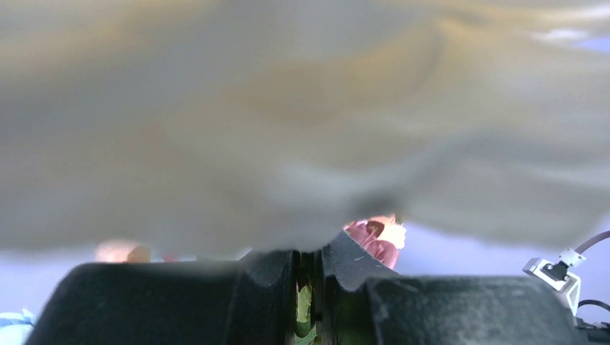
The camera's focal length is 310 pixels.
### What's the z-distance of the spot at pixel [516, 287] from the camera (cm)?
Approximately 3 cm

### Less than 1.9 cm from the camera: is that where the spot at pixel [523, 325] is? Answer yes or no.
No

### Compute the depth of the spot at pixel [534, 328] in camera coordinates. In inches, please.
Approximately 1 in

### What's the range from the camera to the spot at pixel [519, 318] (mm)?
Approximately 30 mm

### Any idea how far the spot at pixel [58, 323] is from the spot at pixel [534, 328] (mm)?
Approximately 47 mm

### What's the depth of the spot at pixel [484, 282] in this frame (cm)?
Approximately 3 cm

